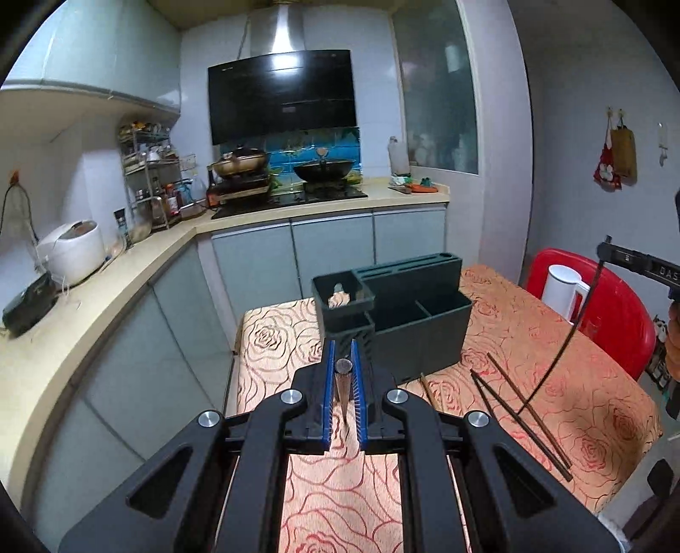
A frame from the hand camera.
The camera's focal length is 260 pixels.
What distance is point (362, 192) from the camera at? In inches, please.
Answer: Roughly 49.6 inches.
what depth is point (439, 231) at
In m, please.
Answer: Roughly 1.220 metres.
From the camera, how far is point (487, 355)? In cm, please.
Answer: Roughly 38.0 centimetres.
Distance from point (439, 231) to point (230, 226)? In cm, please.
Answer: Roughly 98.0 centimetres.
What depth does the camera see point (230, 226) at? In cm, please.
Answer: Roughly 105.0 centimetres.
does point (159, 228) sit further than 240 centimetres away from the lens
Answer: Nope.
